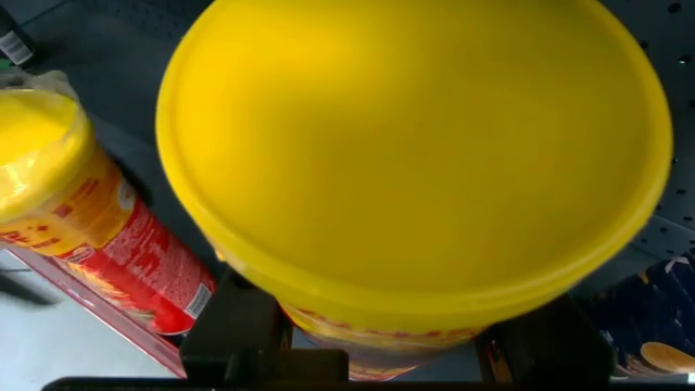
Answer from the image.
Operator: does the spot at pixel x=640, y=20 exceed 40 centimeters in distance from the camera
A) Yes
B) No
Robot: B) No
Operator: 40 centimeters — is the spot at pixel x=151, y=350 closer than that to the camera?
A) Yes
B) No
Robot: A) Yes
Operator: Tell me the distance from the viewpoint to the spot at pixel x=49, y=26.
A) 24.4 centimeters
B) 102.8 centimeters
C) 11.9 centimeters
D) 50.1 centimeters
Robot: D) 50.1 centimeters
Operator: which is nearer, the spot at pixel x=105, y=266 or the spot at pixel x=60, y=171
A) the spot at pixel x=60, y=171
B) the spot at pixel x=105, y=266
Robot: A) the spot at pixel x=60, y=171
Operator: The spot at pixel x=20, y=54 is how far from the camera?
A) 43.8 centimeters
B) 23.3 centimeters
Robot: A) 43.8 centimeters
